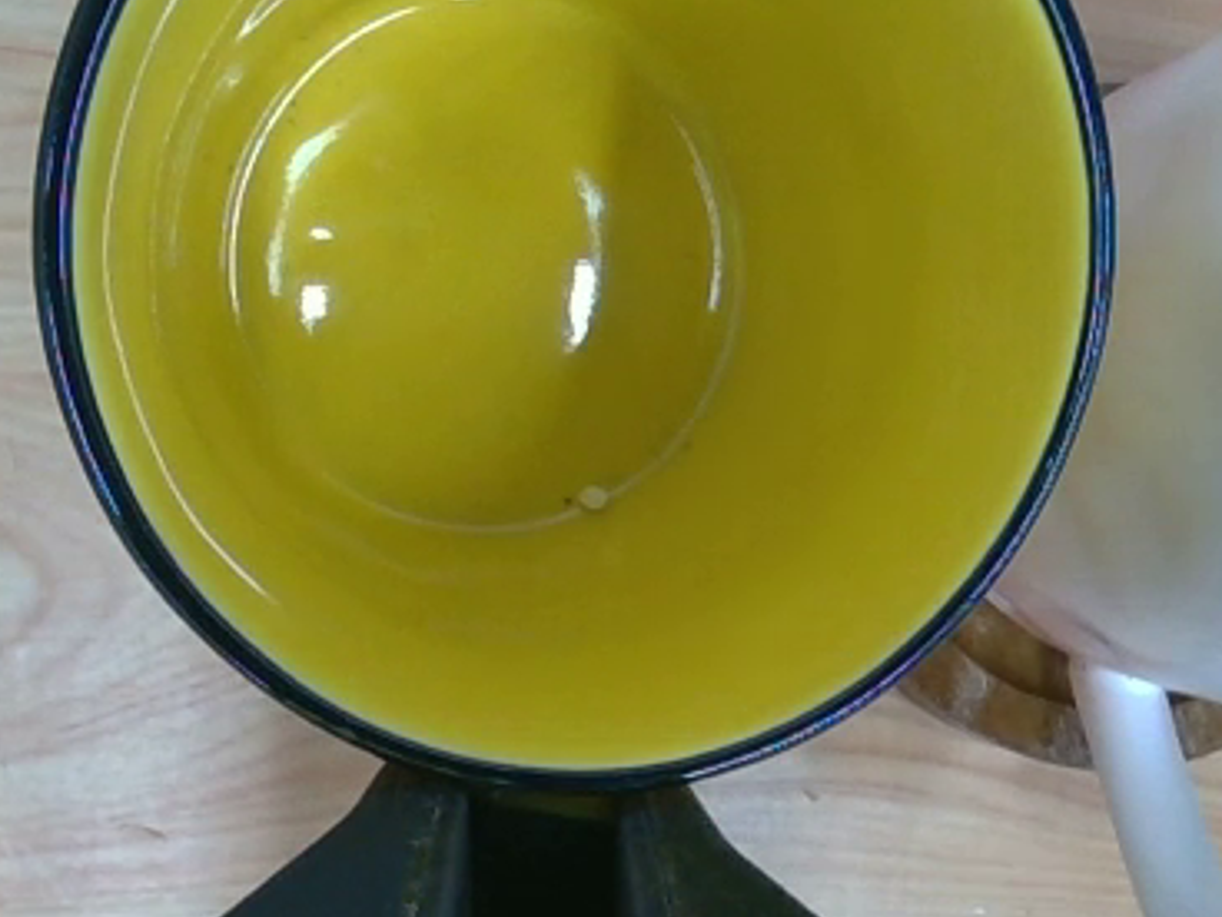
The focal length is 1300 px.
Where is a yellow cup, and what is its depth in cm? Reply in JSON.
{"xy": [576, 227], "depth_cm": 14.0}
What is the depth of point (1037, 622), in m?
0.188
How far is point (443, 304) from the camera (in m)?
0.140
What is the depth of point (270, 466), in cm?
13.1
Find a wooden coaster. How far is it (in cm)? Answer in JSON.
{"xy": [994, 679], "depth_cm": 20.6}
